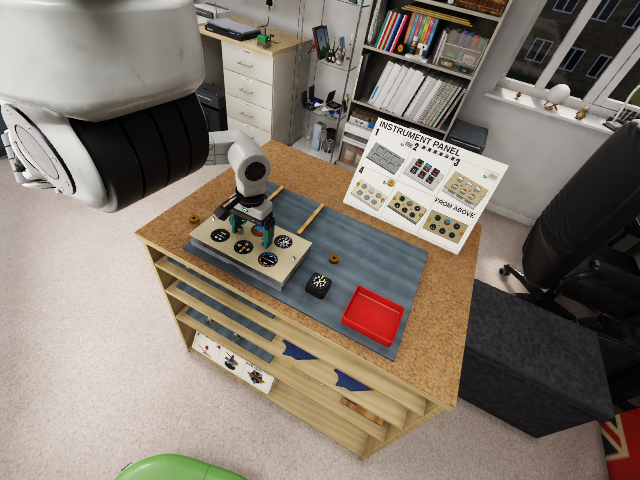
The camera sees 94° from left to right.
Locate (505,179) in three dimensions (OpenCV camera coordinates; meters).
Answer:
(1.516, -0.494, 2.427)

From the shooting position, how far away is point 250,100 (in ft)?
7.73

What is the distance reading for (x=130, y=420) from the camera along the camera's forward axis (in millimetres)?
1207

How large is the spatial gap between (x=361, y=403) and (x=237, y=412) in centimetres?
67.3

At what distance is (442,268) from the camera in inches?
36.02

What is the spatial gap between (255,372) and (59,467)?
0.74 metres

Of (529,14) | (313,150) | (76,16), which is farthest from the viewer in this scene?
(313,150)

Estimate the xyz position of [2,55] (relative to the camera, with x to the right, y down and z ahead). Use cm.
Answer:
(-15.6, -9.1, 14.6)

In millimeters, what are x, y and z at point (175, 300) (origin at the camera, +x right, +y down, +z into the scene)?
(-550, 230, 1131)

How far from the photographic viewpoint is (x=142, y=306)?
1.55 m

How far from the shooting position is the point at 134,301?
155.8 cm

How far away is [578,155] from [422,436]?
2.17 m

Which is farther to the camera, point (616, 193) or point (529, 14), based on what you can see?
point (529, 14)

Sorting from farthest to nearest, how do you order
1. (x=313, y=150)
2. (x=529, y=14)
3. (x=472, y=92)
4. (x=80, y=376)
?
(x=313, y=150) > (x=472, y=92) > (x=529, y=14) > (x=80, y=376)

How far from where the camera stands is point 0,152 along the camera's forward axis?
2158 millimetres

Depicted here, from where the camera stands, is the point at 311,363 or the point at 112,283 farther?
the point at 112,283

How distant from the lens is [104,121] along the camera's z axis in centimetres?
19.0

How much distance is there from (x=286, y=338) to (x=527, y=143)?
2357 millimetres

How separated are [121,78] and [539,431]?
1.87 m

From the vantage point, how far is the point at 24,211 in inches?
73.13

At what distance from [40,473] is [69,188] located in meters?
1.47

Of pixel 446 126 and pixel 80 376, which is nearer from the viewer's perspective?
pixel 80 376

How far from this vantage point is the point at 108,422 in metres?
1.19
